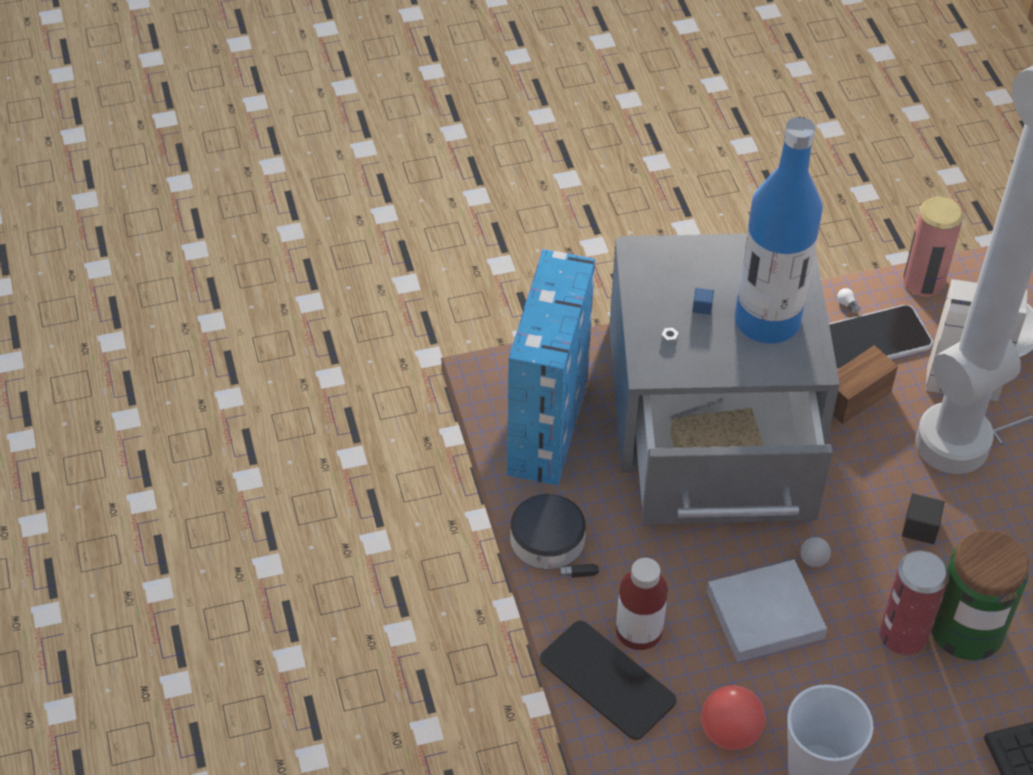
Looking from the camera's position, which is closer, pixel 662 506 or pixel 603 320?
pixel 662 506

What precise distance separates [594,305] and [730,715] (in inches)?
53.37

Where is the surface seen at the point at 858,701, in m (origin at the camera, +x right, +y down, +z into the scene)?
(0.348, 0.319, 1.969)

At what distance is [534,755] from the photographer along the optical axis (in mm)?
2744

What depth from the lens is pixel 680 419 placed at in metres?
2.26

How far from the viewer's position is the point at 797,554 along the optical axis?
2201mm

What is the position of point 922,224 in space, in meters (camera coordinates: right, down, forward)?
(0.493, -0.198, 2.354)

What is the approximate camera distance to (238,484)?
303.1cm

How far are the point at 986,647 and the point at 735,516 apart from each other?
303mm

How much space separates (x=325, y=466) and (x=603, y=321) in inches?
21.25

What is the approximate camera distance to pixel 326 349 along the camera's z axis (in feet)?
10.50

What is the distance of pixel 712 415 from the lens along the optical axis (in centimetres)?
226.4

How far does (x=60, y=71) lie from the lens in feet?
11.84

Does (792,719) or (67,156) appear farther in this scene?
(67,156)

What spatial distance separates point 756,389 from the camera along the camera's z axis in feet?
7.07

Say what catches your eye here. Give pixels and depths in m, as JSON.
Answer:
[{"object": "ball", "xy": [815, 552], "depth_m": 2.166}, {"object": "box", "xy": [766, 610], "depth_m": 2.128}]

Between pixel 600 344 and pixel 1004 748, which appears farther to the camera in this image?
pixel 600 344

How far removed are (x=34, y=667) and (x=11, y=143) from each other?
110.0 centimetres
